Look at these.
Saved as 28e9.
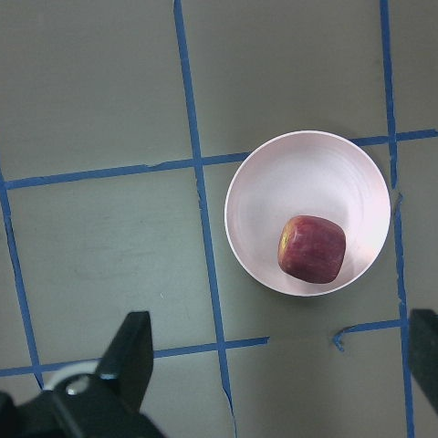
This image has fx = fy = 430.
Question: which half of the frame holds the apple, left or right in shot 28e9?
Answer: right

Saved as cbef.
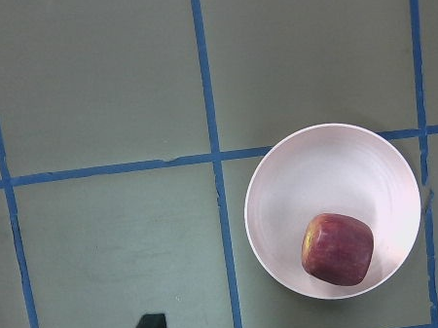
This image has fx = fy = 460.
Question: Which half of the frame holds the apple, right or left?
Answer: right

